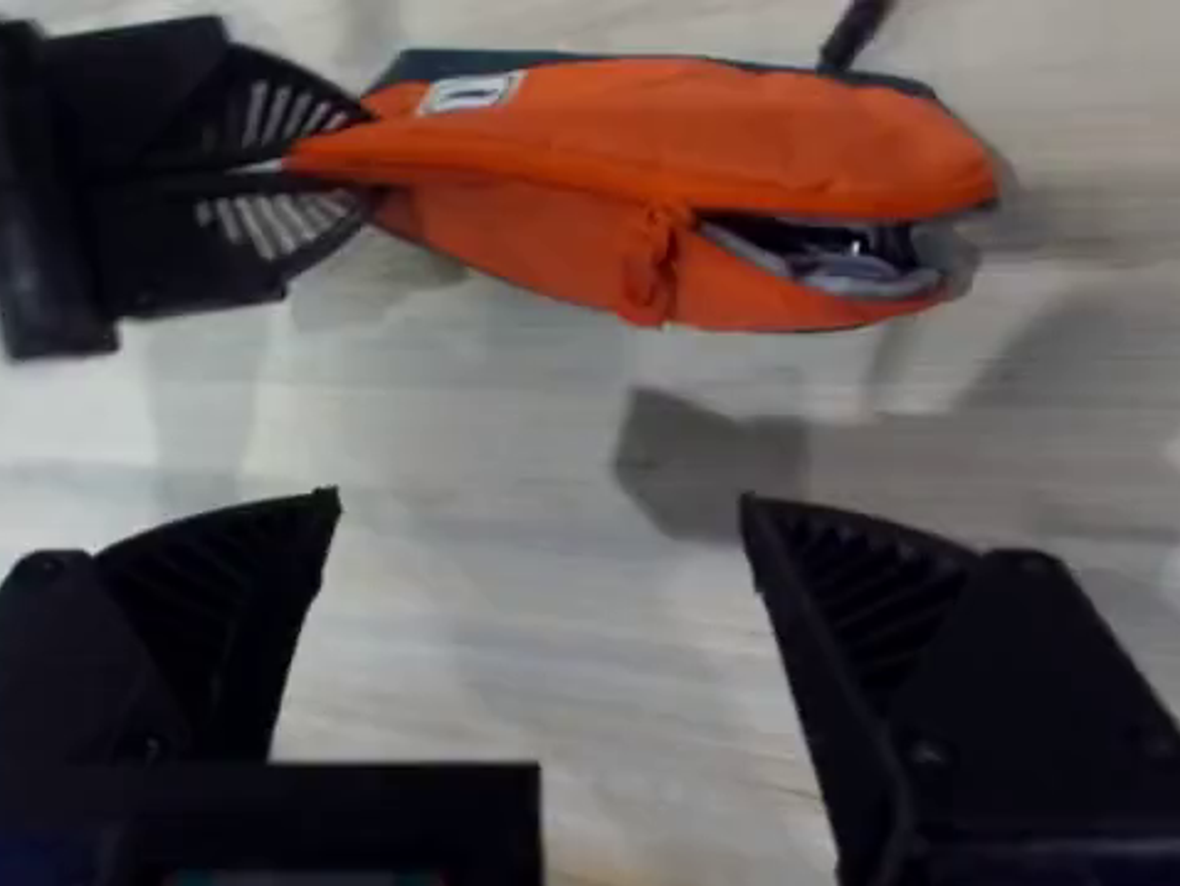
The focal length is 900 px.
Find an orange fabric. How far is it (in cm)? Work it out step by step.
Position in the image: (559, 181)
Endpoints: (289, 167), (959, 211)
Apparent size = √((959 − 289)² + (211 − 167)²) = 671 px
True size ≈ 20.3 cm
Depth = focal length × true size ÷ apparent size = 900 × 20.3 ÷ 671 = 27.2 cm
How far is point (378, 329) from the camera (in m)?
0.401
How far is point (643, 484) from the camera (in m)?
0.358
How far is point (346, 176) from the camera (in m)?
0.294
